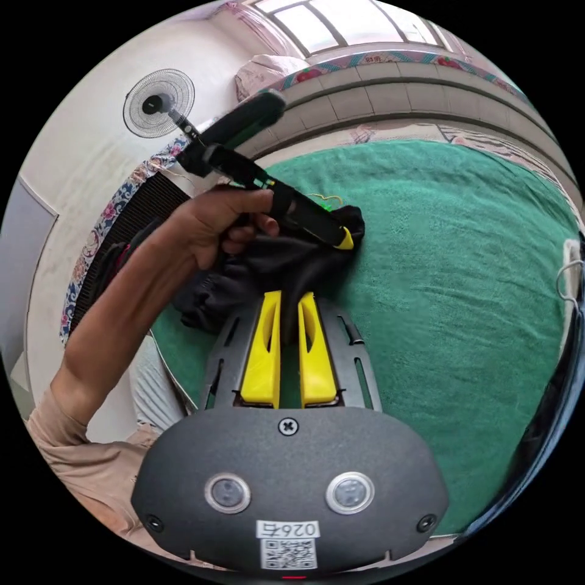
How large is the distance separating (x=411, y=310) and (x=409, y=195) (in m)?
0.28

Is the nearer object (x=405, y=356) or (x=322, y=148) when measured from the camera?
(x=405, y=356)

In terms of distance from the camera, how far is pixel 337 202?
1.368 feet

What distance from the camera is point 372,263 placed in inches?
11.96

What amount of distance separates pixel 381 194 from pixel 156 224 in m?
1.13

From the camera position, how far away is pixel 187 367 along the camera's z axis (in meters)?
0.46

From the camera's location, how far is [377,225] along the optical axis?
1.071 ft

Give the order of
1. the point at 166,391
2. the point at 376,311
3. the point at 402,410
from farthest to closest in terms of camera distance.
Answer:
the point at 166,391, the point at 376,311, the point at 402,410

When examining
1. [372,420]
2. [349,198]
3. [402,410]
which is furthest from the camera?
[349,198]

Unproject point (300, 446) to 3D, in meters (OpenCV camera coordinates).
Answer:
(0.002, 0.044, 0.039)

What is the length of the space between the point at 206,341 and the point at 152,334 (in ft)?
1.73

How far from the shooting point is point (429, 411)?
165mm

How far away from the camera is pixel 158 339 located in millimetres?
642

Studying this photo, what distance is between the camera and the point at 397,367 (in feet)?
0.71

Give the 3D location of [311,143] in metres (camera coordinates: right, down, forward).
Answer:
(0.088, -0.834, 0.720)

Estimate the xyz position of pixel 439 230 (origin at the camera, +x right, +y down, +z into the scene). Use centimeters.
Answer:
(28.2, -12.7, 24.9)

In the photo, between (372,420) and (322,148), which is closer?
(372,420)

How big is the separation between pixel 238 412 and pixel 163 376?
863 mm

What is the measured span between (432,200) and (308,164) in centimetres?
47.8

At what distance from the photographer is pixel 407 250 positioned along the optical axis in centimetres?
27.4

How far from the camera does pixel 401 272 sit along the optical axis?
0.27m

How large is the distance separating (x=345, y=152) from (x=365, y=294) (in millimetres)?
546
